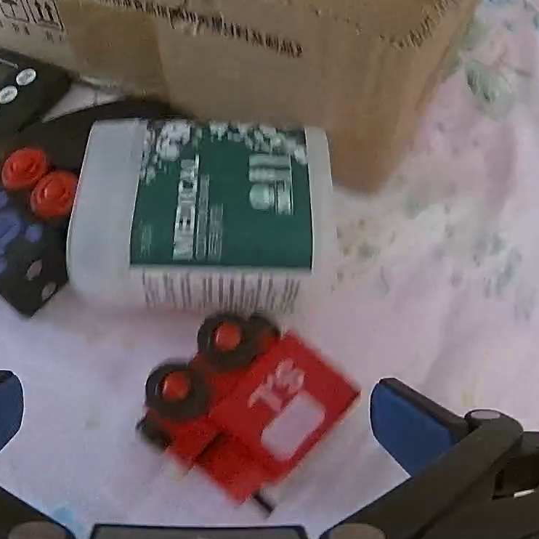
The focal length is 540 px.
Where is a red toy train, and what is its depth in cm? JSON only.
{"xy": [238, 413], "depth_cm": 13.4}
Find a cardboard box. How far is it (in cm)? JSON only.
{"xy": [258, 26], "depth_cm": 16.6}
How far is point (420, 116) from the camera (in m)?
0.215
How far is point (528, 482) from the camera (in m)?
0.076
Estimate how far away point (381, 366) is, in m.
0.175
